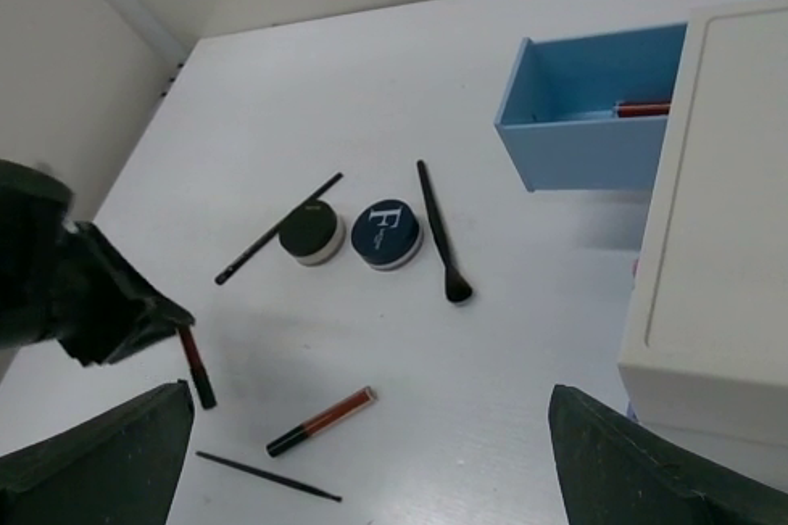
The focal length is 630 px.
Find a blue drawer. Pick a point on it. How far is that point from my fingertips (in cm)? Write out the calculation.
Where the fingertips would meet: at (366, 400), depth ≈ 14.9 cm
Blue drawer: at (595, 144), depth ≈ 38.3 cm
Forward = object depth - fingertip depth = 38.3 - 14.9 = 23.4 cm
Right of the fingertips ≈ 13.0 cm
Down from the fingertips ≈ -12.6 cm
Total distance = sqrt(forward^2 + right^2 + down^2) = sqrt(23.4^2 + 13.0^2 + (-12.6)^2) = 29.6 cm
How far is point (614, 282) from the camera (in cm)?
48.0
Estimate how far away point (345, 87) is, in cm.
74.0
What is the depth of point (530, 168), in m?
0.43
